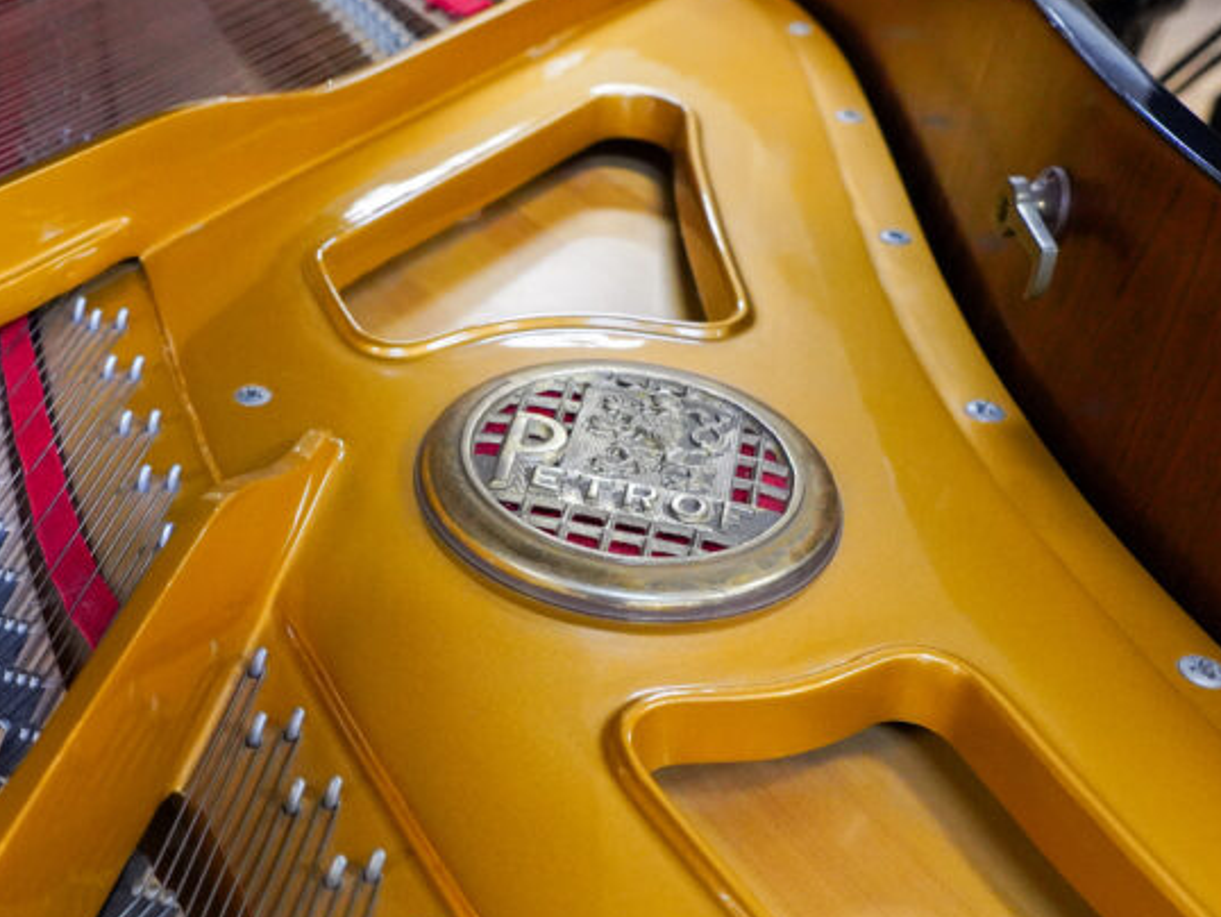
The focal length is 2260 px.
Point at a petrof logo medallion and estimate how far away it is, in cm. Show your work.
Pixel: (632, 491)
Edge pixels: (423, 459), (836, 523)
Size in pixels = √((836 − 423)² + (523 − 459)²) = 418 px
Actual size ≈ 14.0 cm
Distance from the camera = focal length × actual size ÷ size in pixels = 2260 × 14.0 ÷ 418 = 75.7 cm
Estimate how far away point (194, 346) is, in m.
0.826
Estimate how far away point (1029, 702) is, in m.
0.706
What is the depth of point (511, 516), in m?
0.740
